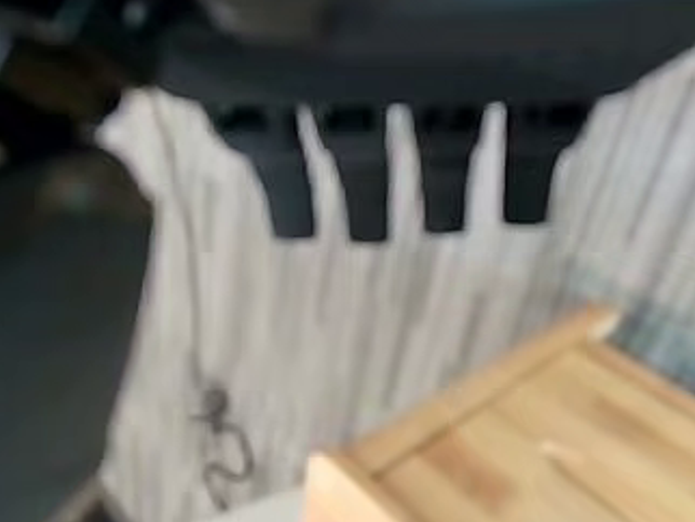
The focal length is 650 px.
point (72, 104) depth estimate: 7.9 centimetres.
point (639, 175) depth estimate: 63.8 centimetres.
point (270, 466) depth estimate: 152.4 centimetres.
